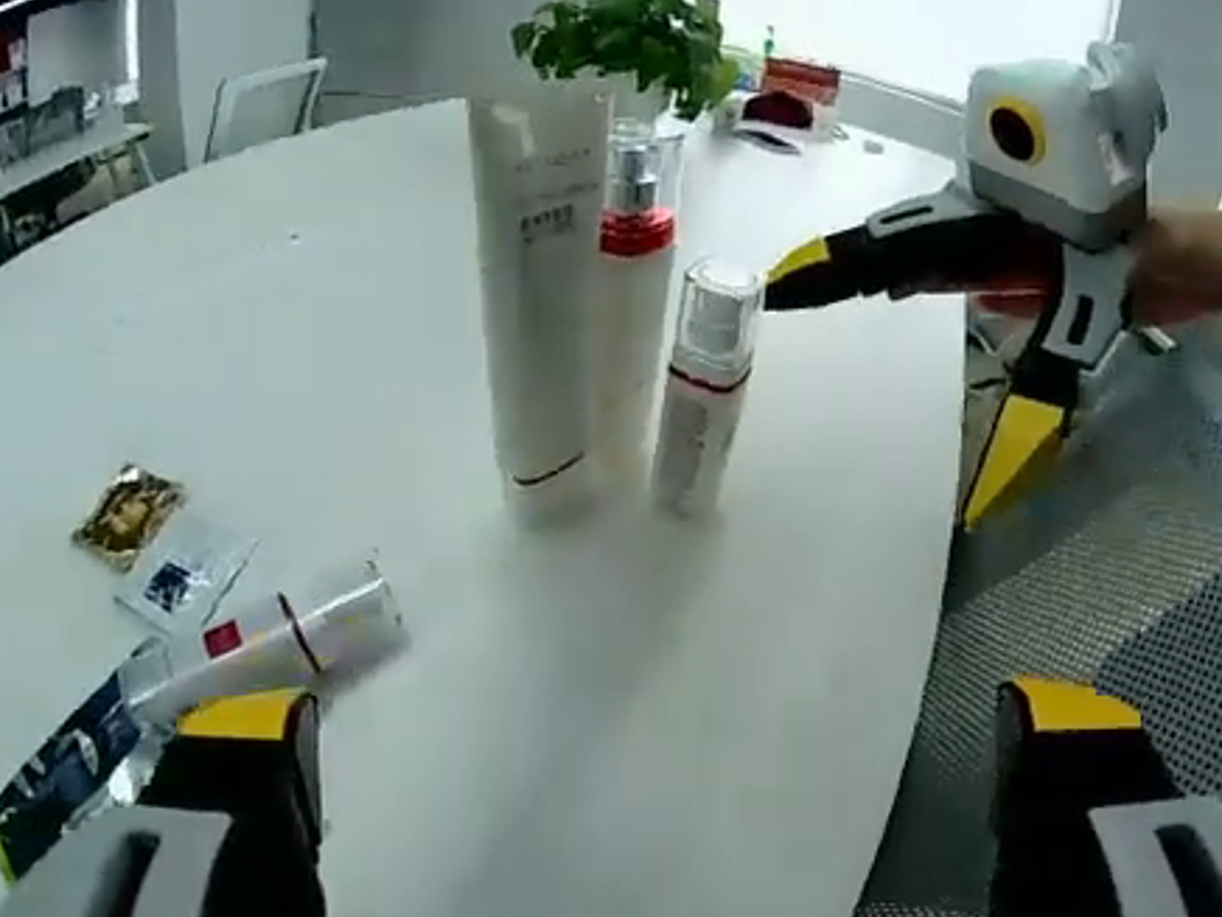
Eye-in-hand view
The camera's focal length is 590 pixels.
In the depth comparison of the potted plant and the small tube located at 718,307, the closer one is the small tube.
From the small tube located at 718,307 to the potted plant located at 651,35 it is 32 in.
